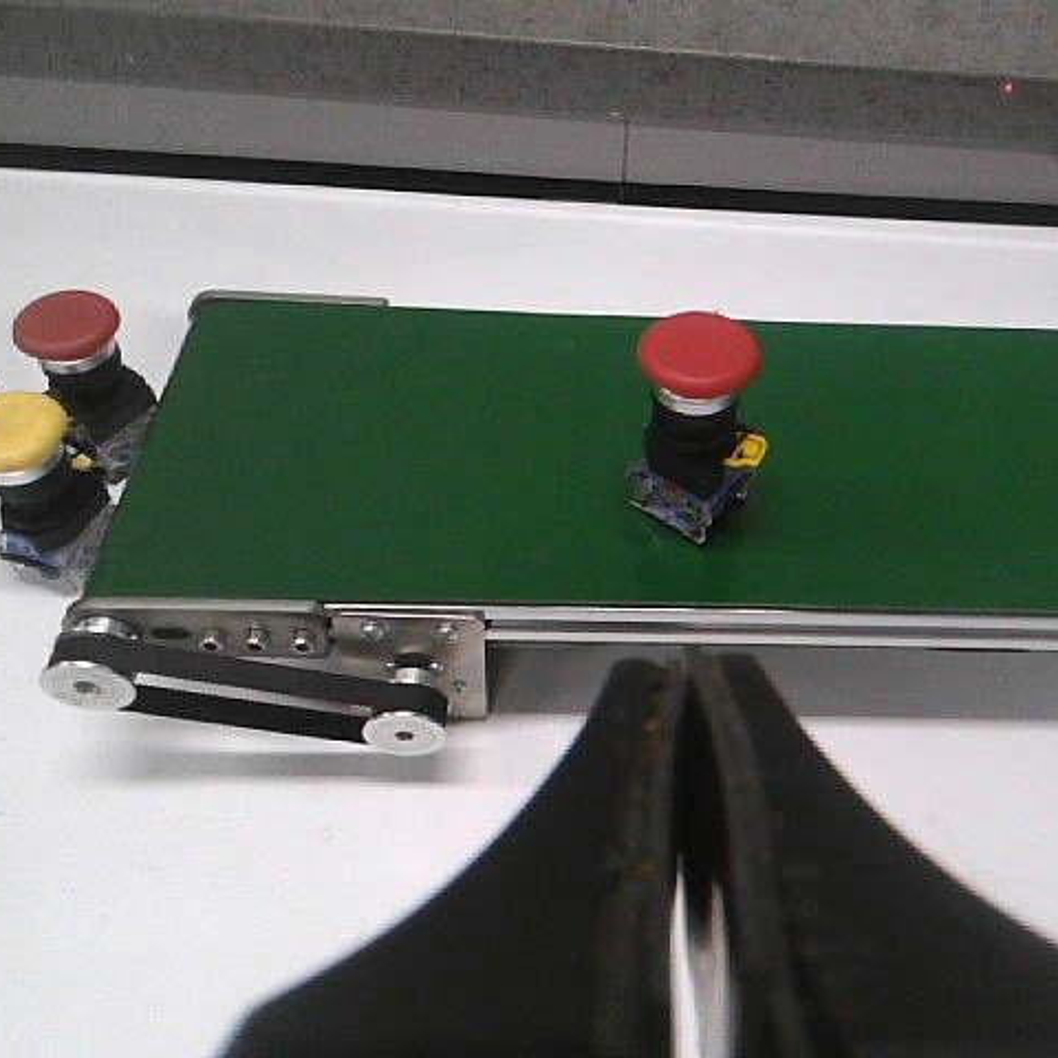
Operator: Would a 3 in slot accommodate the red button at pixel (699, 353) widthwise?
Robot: Yes.
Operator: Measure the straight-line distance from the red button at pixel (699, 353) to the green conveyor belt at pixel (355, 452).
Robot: approx 5.6 in
